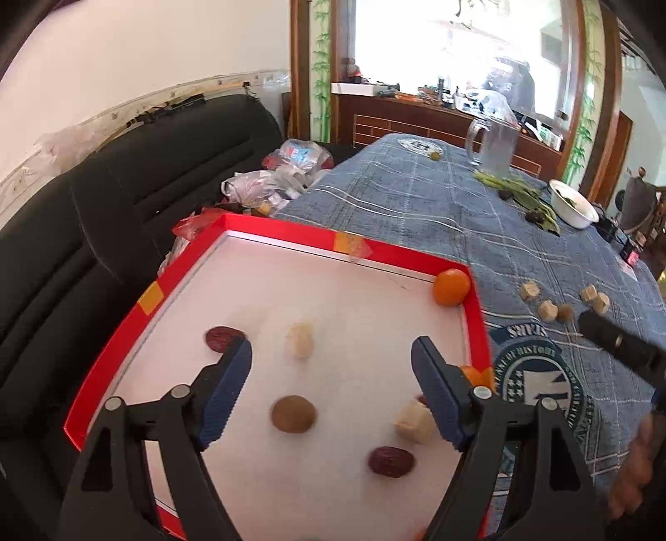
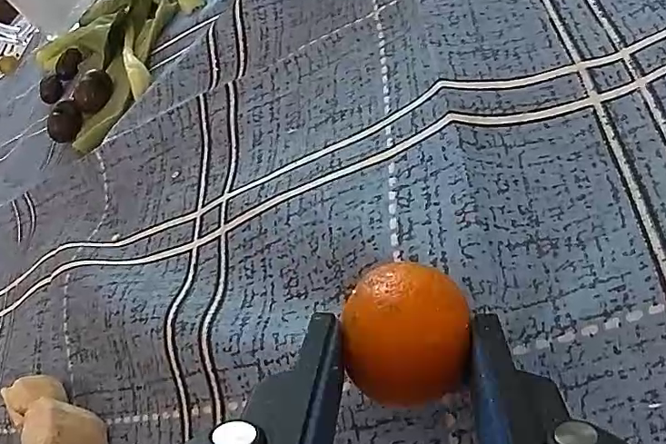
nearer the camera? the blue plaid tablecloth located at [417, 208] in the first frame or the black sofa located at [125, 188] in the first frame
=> the blue plaid tablecloth
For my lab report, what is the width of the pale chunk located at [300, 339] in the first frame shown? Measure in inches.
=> 0.7 inches
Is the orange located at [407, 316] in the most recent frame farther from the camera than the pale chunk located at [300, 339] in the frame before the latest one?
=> no
